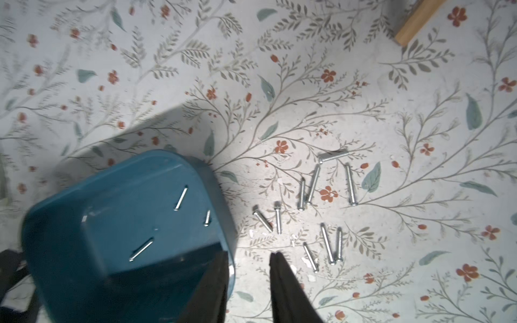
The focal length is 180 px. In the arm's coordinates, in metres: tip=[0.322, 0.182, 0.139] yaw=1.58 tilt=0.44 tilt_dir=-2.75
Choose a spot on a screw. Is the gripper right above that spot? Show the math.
Screw: at (318, 167)
Where the gripper would land: (270, 194)
Offset right in the picture ≈ 0.056 m
Offset up in the picture ≈ 0.034 m
Picture right, in the arm's axes = (cos(yaw), sin(yaw)) = (cos(1.58), sin(1.58)) = (-0.009, 1.000)
Picture up, in the arm's axes = (-sin(yaw), cos(yaw)) = (-1.000, -0.009)
Move = offset right × picture right + offset up × picture up = 0.056 × (-0.009, 1.000) + 0.034 × (-1.000, -0.009) = (-0.035, 0.056) m
Target = tip + move = (0.322, 0.182) + (-0.035, 0.056) = (0.287, 0.238) m
Length of the move = √((-0.035)² + 0.056²) = 0.066 m
Lined up (within 0.02 m)? 0.066 ≥ 0.02, so no
